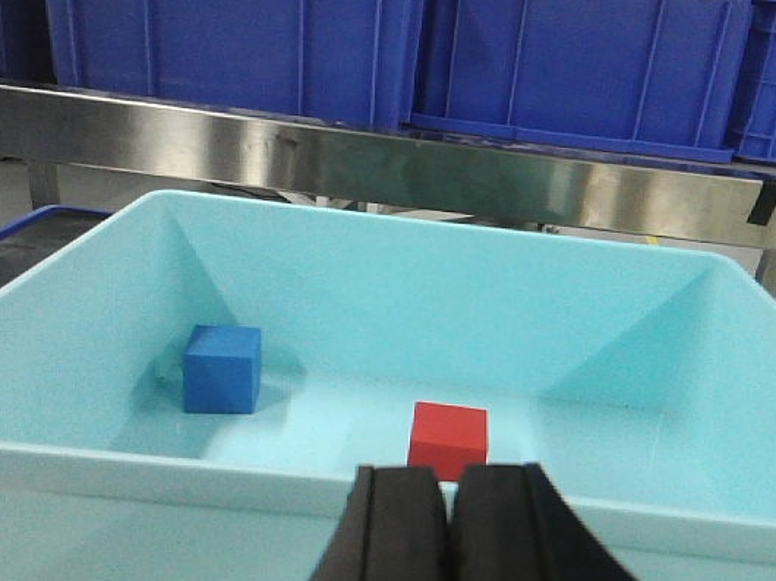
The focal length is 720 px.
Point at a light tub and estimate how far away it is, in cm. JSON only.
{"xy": [123, 466], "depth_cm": 18.0}
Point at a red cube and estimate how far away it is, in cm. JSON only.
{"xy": [450, 435], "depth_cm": 31.6}
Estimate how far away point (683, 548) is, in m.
0.192
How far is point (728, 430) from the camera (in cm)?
36.2
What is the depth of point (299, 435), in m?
0.367
